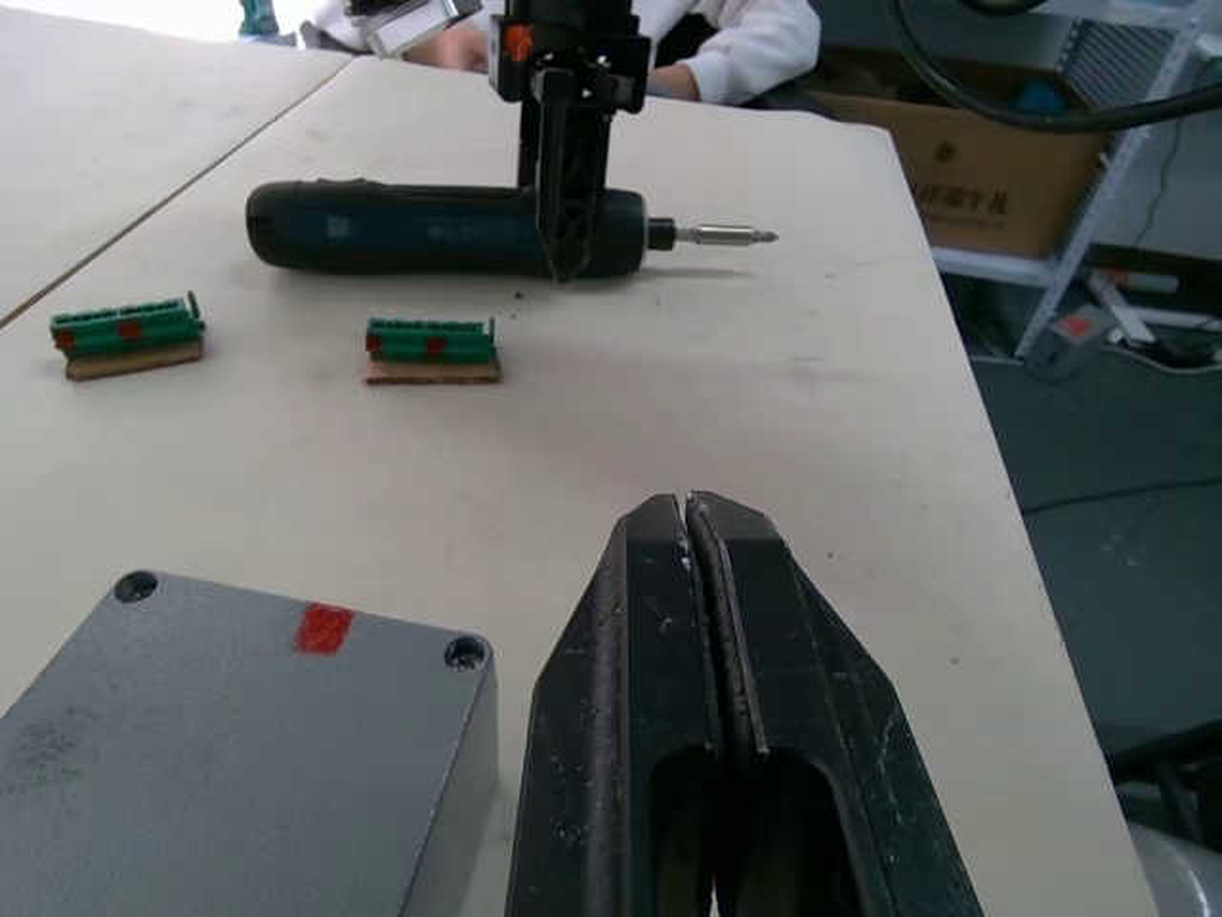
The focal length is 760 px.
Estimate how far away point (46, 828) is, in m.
0.12
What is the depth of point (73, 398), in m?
0.27
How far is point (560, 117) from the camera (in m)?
0.28
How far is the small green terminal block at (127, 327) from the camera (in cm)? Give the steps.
True size ≈ 1.8 cm
Opposite edges: (124, 305), (132, 353)
Size in the image = √((132 − 124)² + (353 − 305)²) = 49 px
Distance from the camera = focal length × true size / size in the image = 760 × 1.8 / 49 = 27.9 cm
